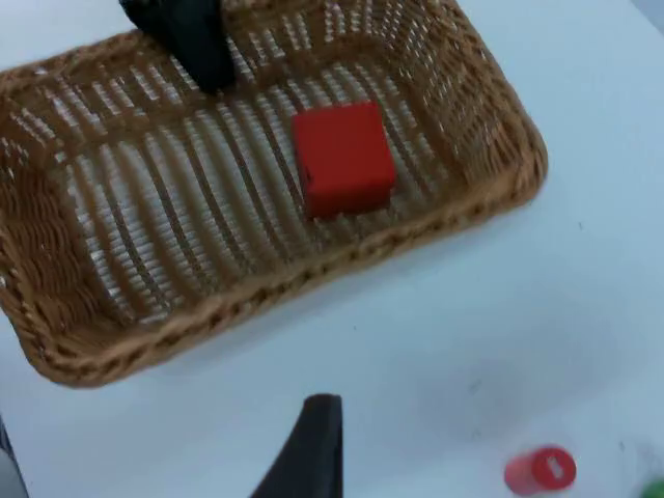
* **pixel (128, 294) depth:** 47.7 centimeters
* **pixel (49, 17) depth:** 58.3 centimeters
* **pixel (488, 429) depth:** 45.6 centimeters
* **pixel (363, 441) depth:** 44.6 centimeters
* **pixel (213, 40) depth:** 38.8 centimeters
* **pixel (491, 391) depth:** 46.8 centimeters
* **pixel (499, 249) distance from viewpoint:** 51.8 centimeters
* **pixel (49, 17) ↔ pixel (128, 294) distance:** 29.1 centimeters
